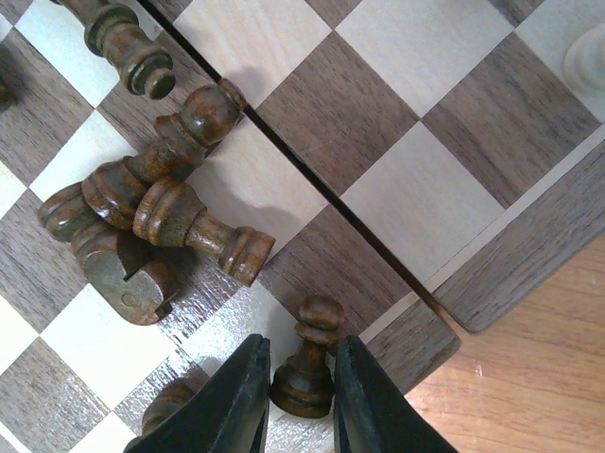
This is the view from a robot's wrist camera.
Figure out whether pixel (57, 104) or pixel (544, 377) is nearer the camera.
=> pixel (57, 104)
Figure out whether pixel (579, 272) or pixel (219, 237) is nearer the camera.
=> pixel (219, 237)
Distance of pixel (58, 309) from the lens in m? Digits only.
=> 0.105
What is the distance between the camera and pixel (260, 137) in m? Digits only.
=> 0.094
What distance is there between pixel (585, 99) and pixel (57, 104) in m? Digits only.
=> 0.134
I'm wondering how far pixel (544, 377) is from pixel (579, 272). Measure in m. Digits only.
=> 0.036
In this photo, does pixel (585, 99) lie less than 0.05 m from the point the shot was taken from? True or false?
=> False.
